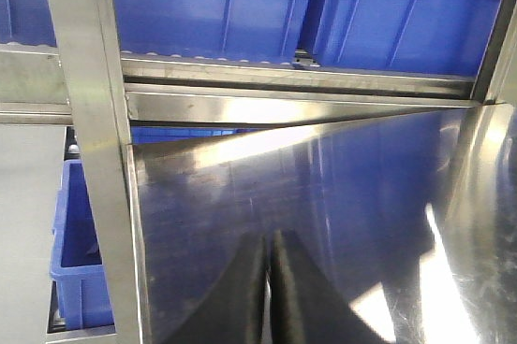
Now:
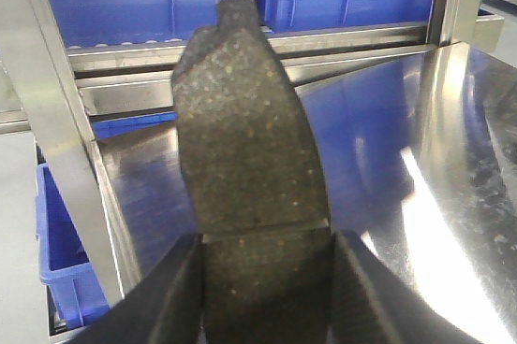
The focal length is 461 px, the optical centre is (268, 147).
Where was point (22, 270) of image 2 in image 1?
[29, 262]
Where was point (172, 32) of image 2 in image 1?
[221, 51]
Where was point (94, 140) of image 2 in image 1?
[130, 144]
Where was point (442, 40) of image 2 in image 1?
[487, 99]
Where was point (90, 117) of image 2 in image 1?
[131, 121]
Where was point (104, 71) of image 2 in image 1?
[152, 79]
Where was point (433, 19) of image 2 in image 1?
[480, 76]
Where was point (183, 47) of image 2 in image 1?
[229, 67]
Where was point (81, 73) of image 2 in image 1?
[129, 77]
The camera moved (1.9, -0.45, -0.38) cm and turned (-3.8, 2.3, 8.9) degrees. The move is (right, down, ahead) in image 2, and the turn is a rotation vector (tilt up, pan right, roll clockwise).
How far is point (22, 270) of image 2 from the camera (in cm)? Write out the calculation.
Same point in image 1: (29, 262)
Lens distortion: small
Without the rotation = (29, 262) rotated by (3.8, -2.3, -8.9) degrees = (28, 269)
Shift in x = 28 − 22 = 6 px, too small to triangulate
Depth ≈ 123.8 cm
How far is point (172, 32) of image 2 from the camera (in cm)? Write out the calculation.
Same point in image 1: (221, 51)
Lens distortion: small
Without the rotation = (221, 51) rotated by (3.8, -2.3, -8.9) degrees = (184, 28)
Shift in x = 184 − 172 = 12 px
Pixels from centre = 184 − 268 = -84 px
Depth = (focal length × move right − pixels from centre × move ahead) ÷ shift = (461 × 1.9 − (-84) × (-0.38)) ÷ 12 = (875.9 − 31.92) ÷ 12 = 843.98 ÷ 12 = 70.3 cm
